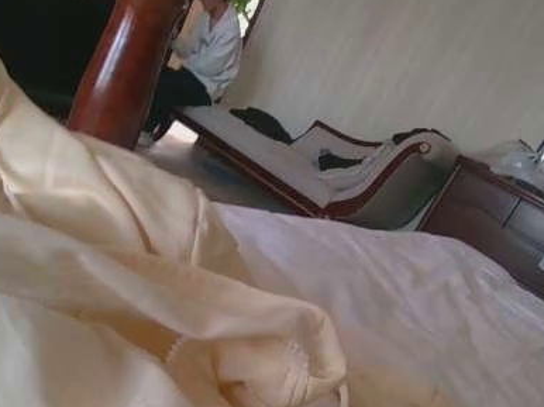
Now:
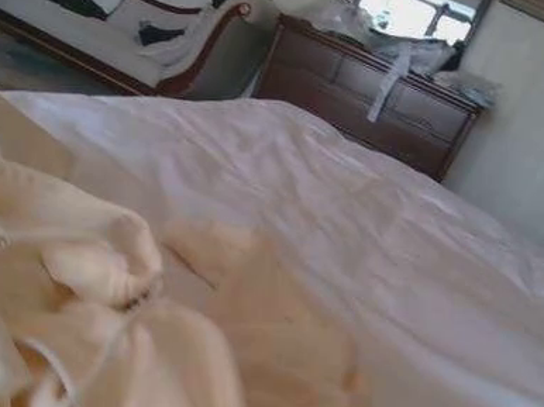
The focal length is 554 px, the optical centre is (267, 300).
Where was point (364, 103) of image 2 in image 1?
[537, 250]
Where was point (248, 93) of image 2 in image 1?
[414, 225]
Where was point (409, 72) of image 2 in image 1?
out of view
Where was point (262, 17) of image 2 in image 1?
[441, 156]
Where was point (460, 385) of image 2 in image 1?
out of view
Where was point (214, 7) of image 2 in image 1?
[395, 143]
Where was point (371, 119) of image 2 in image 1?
[542, 266]
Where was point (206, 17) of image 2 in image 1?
[385, 151]
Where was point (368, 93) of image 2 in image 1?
[543, 241]
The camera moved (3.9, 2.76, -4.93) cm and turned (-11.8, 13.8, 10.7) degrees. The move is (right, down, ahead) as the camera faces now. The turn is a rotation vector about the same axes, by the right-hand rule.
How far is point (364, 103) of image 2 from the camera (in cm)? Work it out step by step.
Same point in image 1: (537, 250)
Lens distortion: small
With the camera's turn undone = (537, 250) rotated by (11.8, -13.8, -10.7) degrees = (372, 104)
Parallax in x = 372 - 364 = 8 px, too small to triangulate
Depth ≈ 291.8 cm
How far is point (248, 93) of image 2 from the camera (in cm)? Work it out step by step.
Same point in image 1: (414, 225)
Lens distortion: small
With the camera's turn undone = (414, 225) rotated by (11.8, -13.8, -10.7) degrees = (254, 94)
Parallax in x = 254 - 248 = 6 px, too small to triangulate
Depth ≈ 359.1 cm
